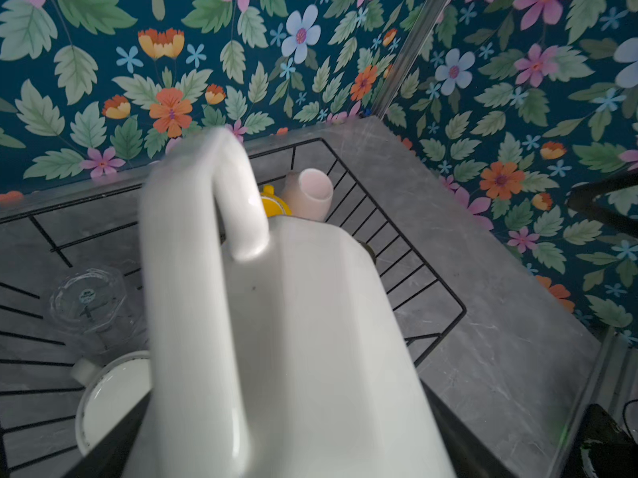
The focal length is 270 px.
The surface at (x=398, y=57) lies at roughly 72 cm from the camera.
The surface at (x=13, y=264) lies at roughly 31 cm from the camera.
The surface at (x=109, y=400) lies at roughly 20 cm from the camera.
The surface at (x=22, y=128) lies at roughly 32 cm from the camera.
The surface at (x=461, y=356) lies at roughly 47 cm from the camera.
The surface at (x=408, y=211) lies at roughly 62 cm from the camera.
